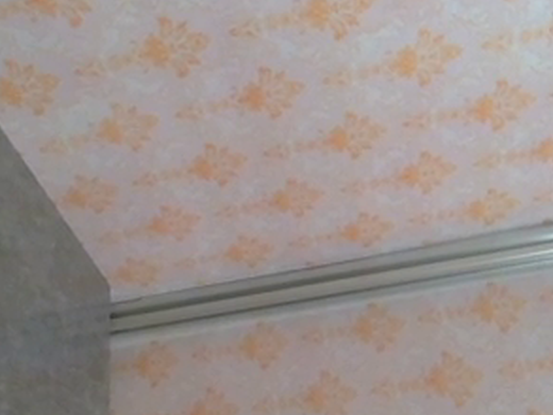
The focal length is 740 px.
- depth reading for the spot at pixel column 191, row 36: 568 mm
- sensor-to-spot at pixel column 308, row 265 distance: 828 mm
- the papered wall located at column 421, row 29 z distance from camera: 595 mm
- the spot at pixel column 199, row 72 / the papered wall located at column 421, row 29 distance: 173 mm
